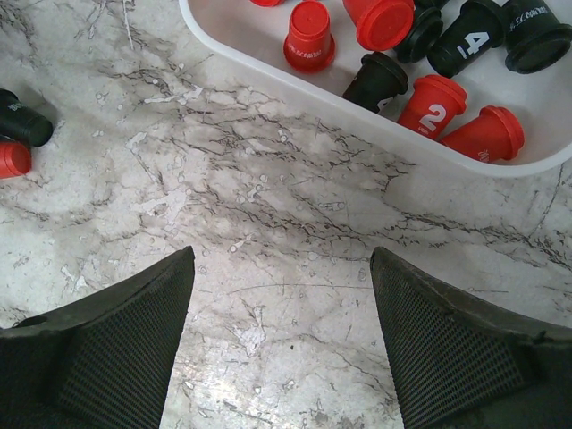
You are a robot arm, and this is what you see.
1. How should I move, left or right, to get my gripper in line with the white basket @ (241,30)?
left
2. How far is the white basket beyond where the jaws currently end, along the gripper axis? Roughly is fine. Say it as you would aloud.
twenty centimetres
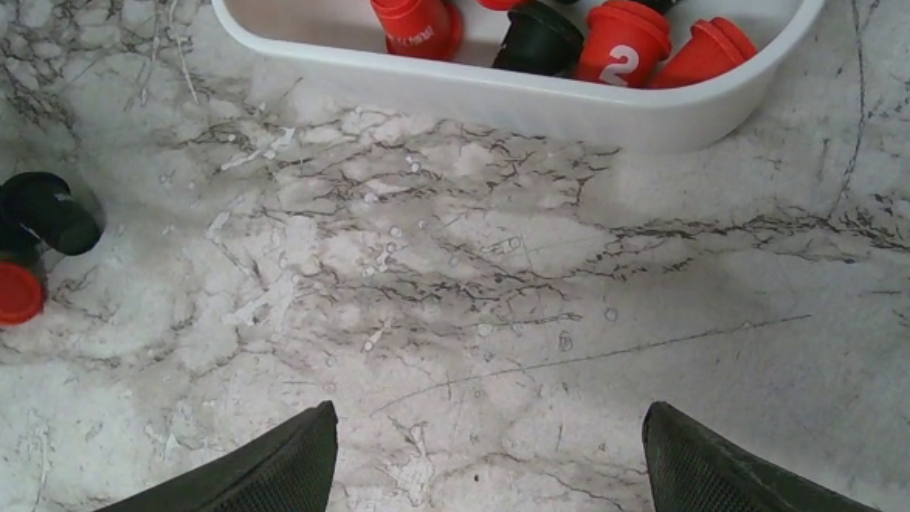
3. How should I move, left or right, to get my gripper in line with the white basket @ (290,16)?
left
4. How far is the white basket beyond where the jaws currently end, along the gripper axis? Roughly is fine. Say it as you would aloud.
twenty-three centimetres
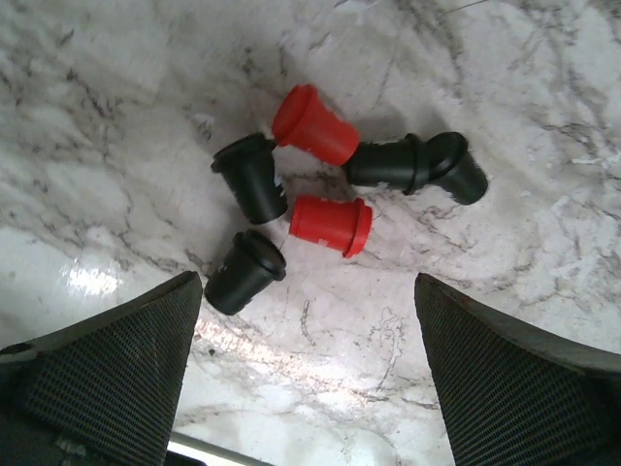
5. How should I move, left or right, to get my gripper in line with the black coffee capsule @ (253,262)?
left
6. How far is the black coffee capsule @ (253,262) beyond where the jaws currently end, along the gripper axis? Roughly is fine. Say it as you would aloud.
three centimetres
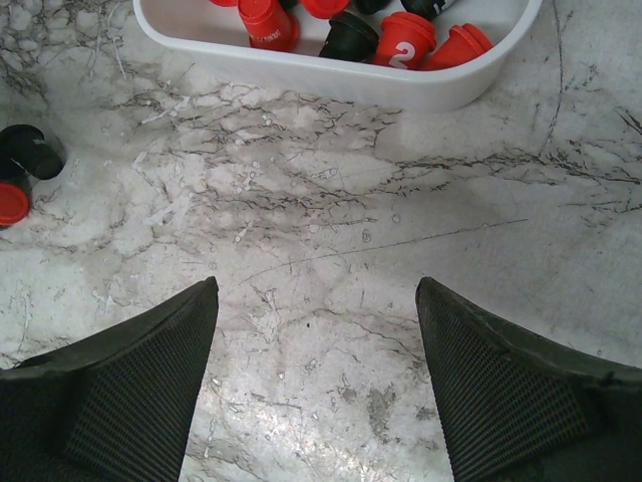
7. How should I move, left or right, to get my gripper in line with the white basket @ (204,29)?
left
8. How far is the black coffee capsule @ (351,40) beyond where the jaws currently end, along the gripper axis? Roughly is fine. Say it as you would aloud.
seventeen centimetres
